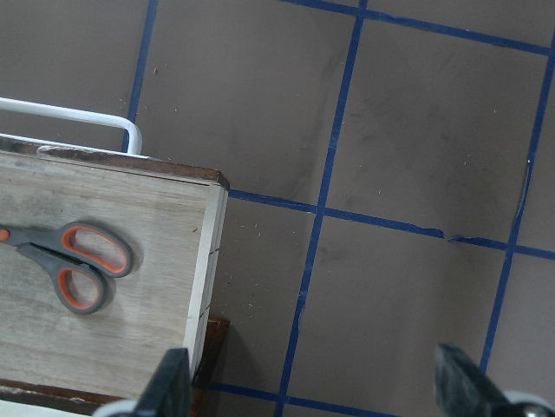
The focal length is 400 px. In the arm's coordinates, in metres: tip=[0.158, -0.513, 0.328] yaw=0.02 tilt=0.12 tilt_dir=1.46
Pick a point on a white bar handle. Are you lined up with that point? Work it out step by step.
White bar handle: at (9, 104)
Spot straight below the gripper: (288, 260)
Offset right in the picture ≈ -0.234 m
Offset up in the picture ≈ 0.154 m
Picture right, in the arm's axes = (cos(yaw), sin(yaw)) = (cos(0.02), sin(0.02)) = (1.000, 0.020)
Picture up, in the arm's axes = (-sin(yaw), cos(yaw)) = (-0.020, 1.000)
Move = offset right * picture right + offset up * picture up = -0.234 * (1.000, 0.020) + 0.154 * (-0.020, 1.000) = (-0.237, 0.149) m
Target = tip + move = (0.158, -0.513) + (-0.237, 0.149) = (-0.079, -0.364) m
Length of the move = sqrt((-0.237)^2 + 0.149^2) = 0.280 m
Lined up (within 0.02 m)? 0.280 >= 0.02, so no
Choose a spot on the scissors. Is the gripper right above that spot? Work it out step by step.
Scissors: at (53, 249)
Spot straight below the gripper: (288, 260)
Offset right in the picture ≈ -0.212 m
Offset up in the picture ≈ 0.029 m
Picture right, in the arm's axes = (cos(yaw), sin(yaw)) = (cos(0.02), sin(0.02)) = (1.000, 0.020)
Picture up, in the arm's axes = (-sin(yaw), cos(yaw)) = (-0.020, 1.000)
Move = offset right * picture right + offset up * picture up = -0.212 * (1.000, 0.020) + 0.029 * (-0.020, 1.000) = (-0.213, 0.025) m
Target = tip + move = (0.158, -0.513) + (-0.213, 0.025) = (-0.055, -0.488) m
Length of the move = sqrt((-0.213)^2 + 0.025^2) = 0.214 m
Lined up (within 0.02 m)? 0.214 >= 0.02, so no
